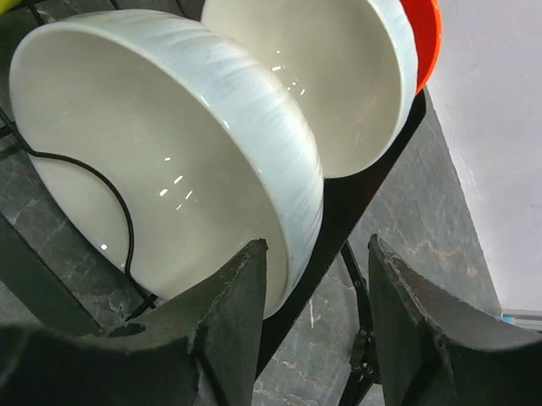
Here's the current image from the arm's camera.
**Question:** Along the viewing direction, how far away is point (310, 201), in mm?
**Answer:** 138 mm

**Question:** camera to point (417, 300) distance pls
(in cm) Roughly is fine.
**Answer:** 9 cm

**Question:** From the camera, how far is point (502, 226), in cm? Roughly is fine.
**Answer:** 58 cm

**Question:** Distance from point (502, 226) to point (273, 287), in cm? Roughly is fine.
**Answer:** 55 cm

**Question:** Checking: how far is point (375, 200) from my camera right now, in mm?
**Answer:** 393 mm

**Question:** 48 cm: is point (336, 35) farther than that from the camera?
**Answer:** No

